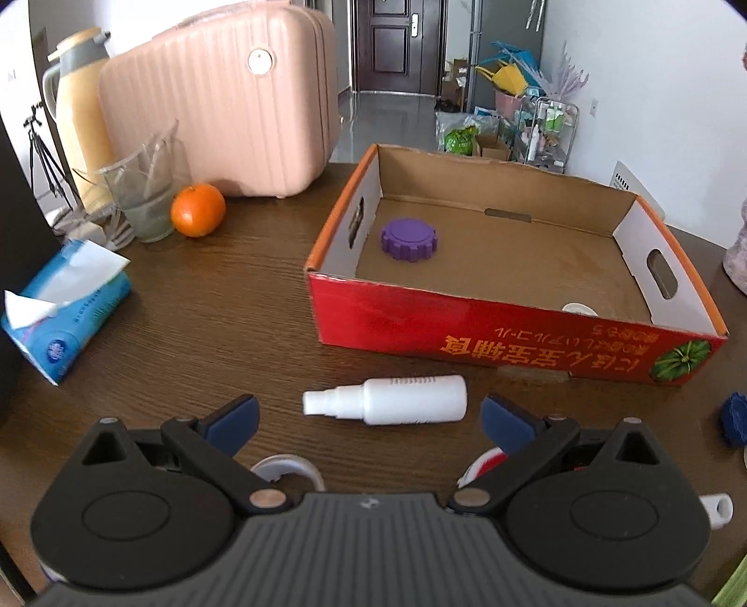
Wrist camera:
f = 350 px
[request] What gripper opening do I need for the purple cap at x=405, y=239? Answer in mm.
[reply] Roughly 52 millimeters
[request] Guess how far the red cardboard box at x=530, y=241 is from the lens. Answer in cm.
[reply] Roughly 34.7 centimeters
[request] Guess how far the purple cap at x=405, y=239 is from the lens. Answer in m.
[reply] Roughly 0.313 meters
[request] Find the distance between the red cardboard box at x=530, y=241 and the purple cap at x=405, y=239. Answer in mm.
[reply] Roughly 146 millimeters
